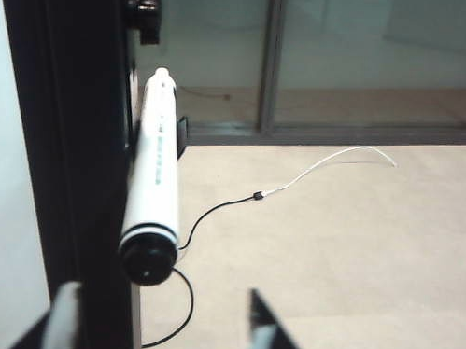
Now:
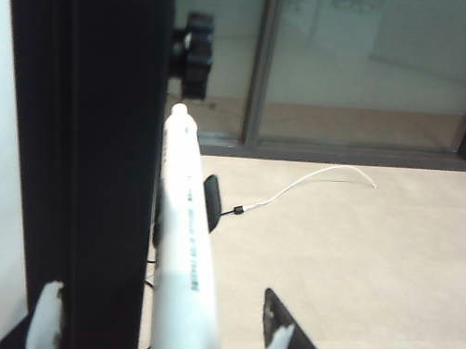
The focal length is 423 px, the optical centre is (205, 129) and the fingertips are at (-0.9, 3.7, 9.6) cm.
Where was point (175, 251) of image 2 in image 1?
[145, 163]
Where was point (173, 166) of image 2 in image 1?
[149, 110]
